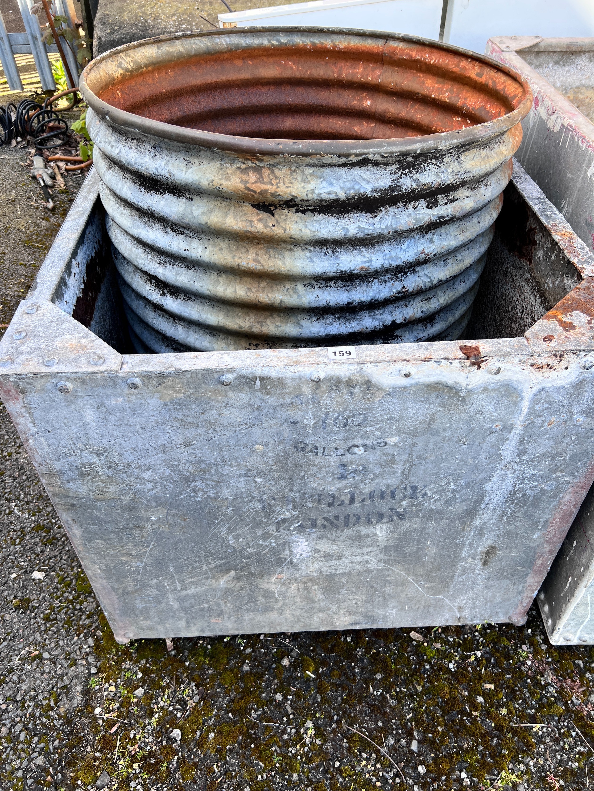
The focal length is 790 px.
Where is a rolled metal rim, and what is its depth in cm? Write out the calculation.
Position in the image: (305, 143)
Endpoints: (86, 102), (523, 115)
Size in pixels = sqrt((523 - 86)^2 + (115 - 102)^2) = 437 px
True size ≈ 60.6 cm
Distance = focal length * true size / size in pixels = 790 * 60.6 / 437 = 109.6 cm
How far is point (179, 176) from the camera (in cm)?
114.6
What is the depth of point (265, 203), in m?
1.137
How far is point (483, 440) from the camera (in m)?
1.195
